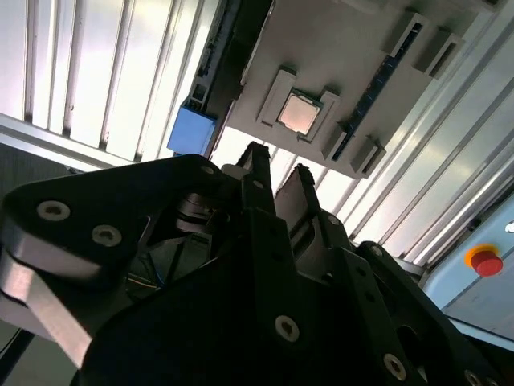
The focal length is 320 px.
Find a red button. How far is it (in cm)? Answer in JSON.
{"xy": [486, 263], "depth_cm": 35.8}
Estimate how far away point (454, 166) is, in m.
0.35
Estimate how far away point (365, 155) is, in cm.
32.2
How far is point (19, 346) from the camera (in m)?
0.97
